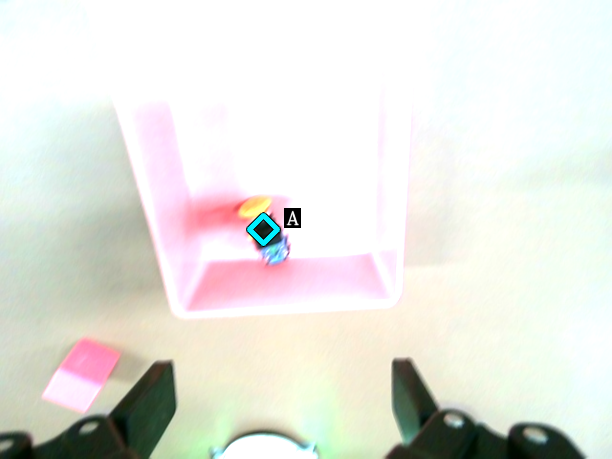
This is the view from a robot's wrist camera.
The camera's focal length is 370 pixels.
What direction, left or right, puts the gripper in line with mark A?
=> Left
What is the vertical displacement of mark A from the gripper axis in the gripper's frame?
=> Up: 1.2 inches
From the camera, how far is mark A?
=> 17.1 inches
